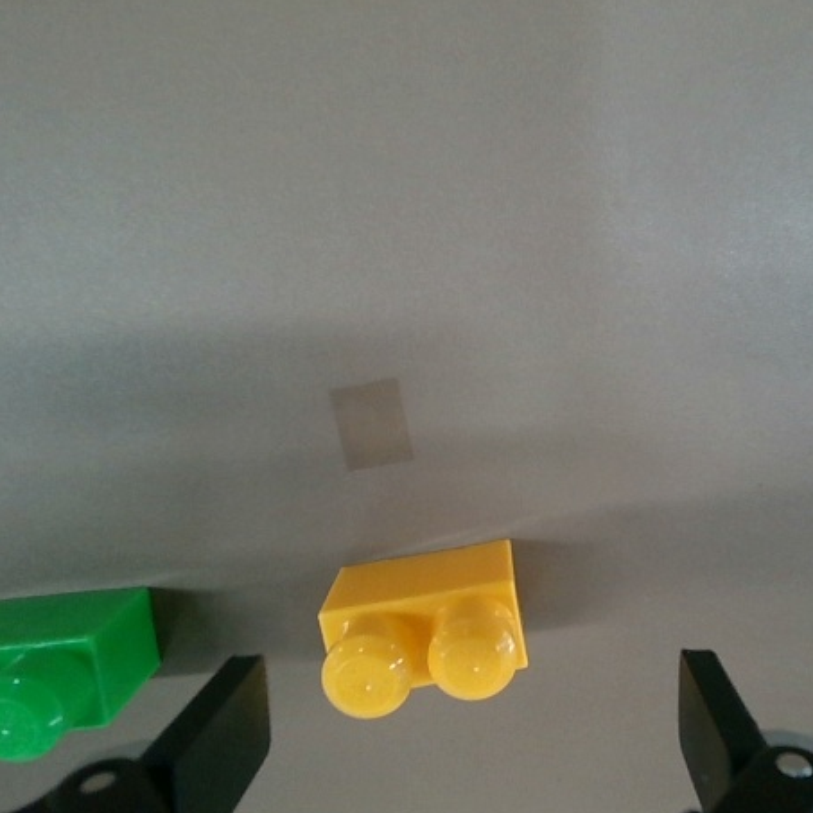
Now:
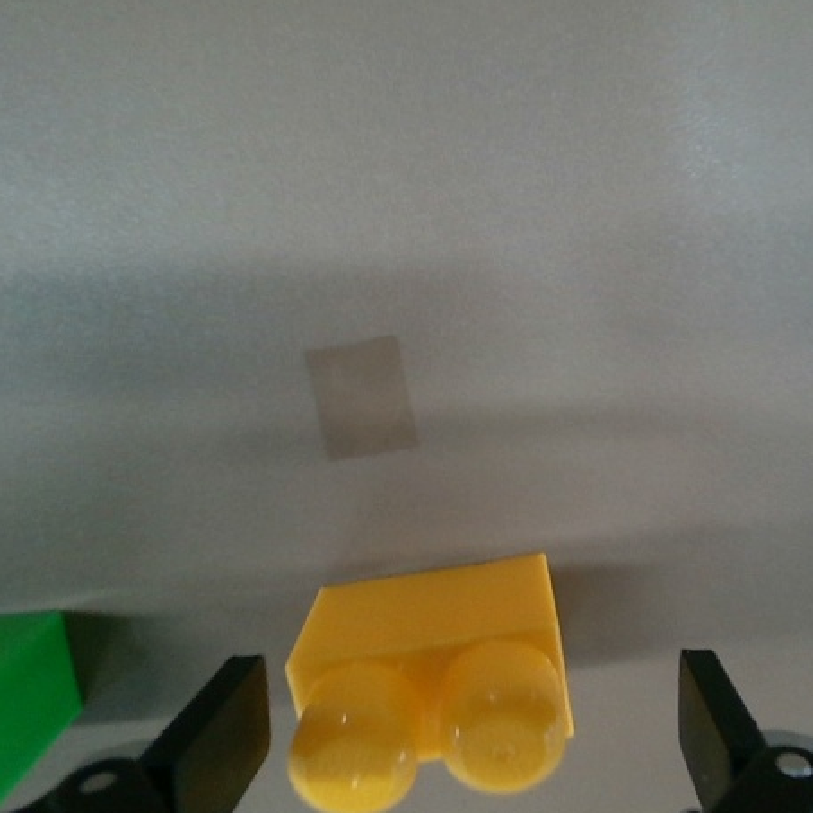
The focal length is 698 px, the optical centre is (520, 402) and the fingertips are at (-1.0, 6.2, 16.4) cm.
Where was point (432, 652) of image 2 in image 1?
[424, 607]
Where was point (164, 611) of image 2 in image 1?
[223, 587]
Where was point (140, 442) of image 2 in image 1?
[209, 459]
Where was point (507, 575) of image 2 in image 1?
[480, 555]
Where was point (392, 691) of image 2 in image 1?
[395, 633]
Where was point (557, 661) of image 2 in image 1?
[515, 614]
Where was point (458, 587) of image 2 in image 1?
[444, 564]
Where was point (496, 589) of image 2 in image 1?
[471, 565]
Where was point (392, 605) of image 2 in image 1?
[394, 577]
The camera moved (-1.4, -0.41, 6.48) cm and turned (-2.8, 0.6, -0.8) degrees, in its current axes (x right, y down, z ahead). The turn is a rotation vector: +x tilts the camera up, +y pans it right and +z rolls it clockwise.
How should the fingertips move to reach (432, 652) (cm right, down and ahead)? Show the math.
Match in image 1: (424, 607)
Lens distortion: small
Without the rotation = (424, 607) rotated by (2.8, -0.6, 0.8) degrees = (415, 569)
Parallax in y = 569 - 652 = -83 px
Pixels from centre = 569 - 402 = 167 px
Depth = (focal length * move down - pixels from centre * move ahead) / parallax = (698 * (-0.41) - 167 * 6.48) / (-83) = (-286.18 - 1082.16) / (-83) = -1368.34 / (-83) = 16.5 cm
Right of the camera = (x - centre x) * depth / focal length = (432 - 520) * 16.5 / 698 = -2.1 cm
Down from the camera = (y - centre y) * depth / focal length = (652 - 402) * 16.5 / 698 = 5.9 cm
From the fingertips = (right, down, depth) - fingertips = (-2.1, 5.9, 16.5) - (-1.0, 6.2, 16.4) = (-1.1, -0.3, 0.1) cm
Between the fingers? yes
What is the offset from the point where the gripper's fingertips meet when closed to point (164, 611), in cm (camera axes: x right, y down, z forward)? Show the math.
Match in image 1: (223, 587)
Lens distortion: small
Without the rotation = (223, 587) rotated by (2.8, -0.6, 0.8) degrees = (216, 548)
Parallax in y = 548 - 611 = -63 px
Pixels from centre = 548 - 402 = 146 px
Depth = (focal length * move down - pixels from centre * move ahead) / parallax = (698 * (-0.41) - 146 * 6.48) / (-63) = (-286.18 - 946.08) / (-63) = -1232.26 / (-63) = 19.6 cm
Right of the camera: about -10.2 cm
Down from the camera: about 5.9 cm
From the fingertips = (right, down, depth) - fingertips = (-10.2, 5.9, 19.6) - (-1.0, 6.2, 16.4) = (-9.2, -0.3, 3.2) cm
Between the fingers? no
